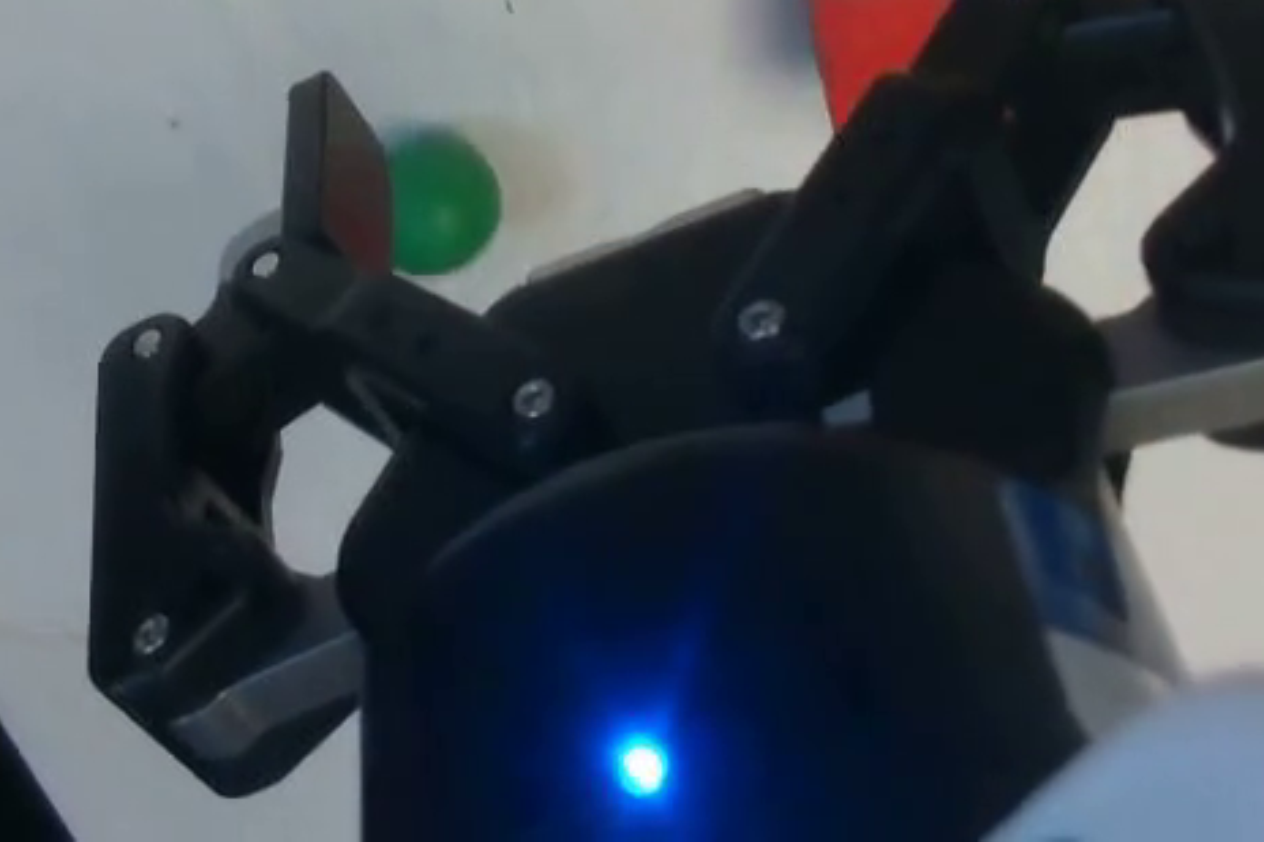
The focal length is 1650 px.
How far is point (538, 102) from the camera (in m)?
0.51
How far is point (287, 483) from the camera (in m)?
0.62
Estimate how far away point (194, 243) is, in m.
0.55
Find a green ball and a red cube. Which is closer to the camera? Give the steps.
Green ball: at (445, 200), depth ≈ 48.5 cm
Red cube: at (870, 1), depth ≈ 42.1 cm
Compare the depths: 42.1 < 48.5
Closer to the camera: red cube
